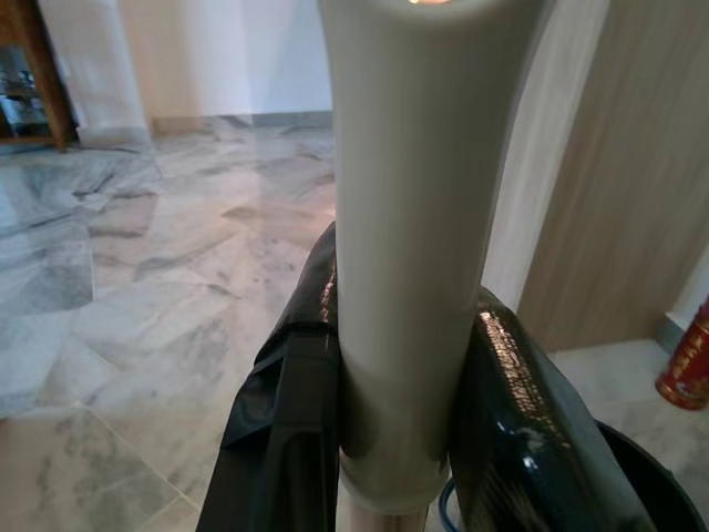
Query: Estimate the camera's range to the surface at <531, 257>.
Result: 37.6 in
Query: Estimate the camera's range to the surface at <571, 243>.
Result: 37.4 in
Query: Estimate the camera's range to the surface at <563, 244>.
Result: 37.3 in
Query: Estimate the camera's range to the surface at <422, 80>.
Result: 2.4 in
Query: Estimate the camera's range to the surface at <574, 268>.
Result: 39.0 in
